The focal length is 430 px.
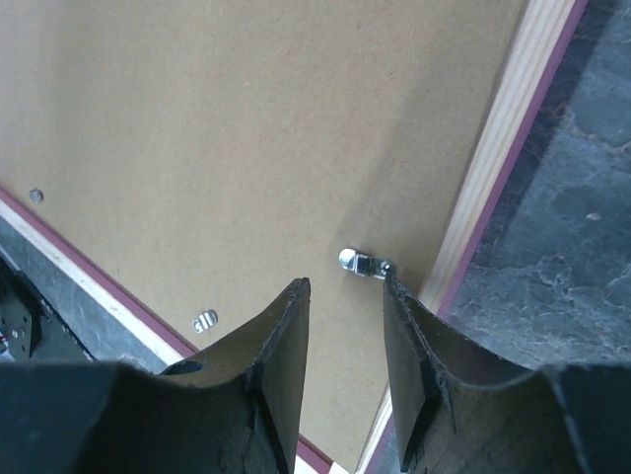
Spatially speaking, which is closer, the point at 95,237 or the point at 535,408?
the point at 535,408

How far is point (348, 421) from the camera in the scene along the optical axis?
7.38 inches

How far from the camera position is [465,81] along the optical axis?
0.416 ft

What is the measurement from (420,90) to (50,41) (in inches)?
9.29

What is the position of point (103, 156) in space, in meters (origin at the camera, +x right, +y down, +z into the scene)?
(-0.123, -0.047, 0.258)

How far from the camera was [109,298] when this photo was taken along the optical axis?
284 mm

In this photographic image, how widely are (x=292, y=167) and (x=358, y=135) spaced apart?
0.110 feet

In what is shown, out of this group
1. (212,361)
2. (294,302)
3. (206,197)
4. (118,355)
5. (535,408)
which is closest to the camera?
(535,408)

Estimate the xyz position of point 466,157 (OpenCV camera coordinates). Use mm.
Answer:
(48, -25, 132)

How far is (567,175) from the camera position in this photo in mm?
129

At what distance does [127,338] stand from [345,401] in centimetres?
20.4

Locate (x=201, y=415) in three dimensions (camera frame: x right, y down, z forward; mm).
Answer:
(-13, 20, 49)

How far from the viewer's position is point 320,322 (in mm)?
185

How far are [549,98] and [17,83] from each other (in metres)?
0.329

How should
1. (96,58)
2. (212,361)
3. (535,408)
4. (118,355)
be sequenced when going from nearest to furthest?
(535,408)
(212,361)
(96,58)
(118,355)

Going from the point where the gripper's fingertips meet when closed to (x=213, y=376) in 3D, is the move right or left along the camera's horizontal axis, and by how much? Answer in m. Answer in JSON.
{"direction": "left", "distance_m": 0.027}

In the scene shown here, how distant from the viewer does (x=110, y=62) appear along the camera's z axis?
230mm

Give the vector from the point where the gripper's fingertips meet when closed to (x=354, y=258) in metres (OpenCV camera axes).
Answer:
(0.004, -0.009, 0.015)

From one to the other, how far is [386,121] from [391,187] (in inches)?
0.89

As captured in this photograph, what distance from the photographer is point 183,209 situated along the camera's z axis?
22.3cm

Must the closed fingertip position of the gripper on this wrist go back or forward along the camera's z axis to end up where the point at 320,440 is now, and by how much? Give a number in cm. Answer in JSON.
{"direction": "forward", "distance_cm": 5.1}

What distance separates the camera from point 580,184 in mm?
127

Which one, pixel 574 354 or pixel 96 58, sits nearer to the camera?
pixel 574 354

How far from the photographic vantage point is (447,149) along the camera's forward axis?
0.135 metres

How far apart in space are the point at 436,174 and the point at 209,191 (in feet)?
0.371

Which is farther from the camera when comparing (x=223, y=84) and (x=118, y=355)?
(x=118, y=355)

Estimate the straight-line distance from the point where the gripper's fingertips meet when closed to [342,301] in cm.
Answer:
2.8
